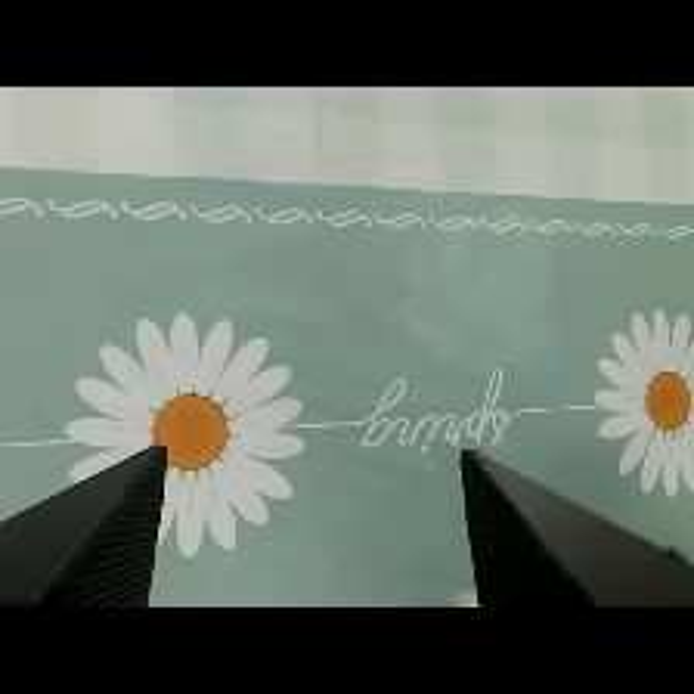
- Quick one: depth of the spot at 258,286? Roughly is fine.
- about 395 millimeters
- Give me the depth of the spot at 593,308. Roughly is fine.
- about 474 millimeters
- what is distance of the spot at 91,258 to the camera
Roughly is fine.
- about 365 millimeters
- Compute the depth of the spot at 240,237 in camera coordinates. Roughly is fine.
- about 393 millimeters
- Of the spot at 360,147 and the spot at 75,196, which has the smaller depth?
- the spot at 75,196
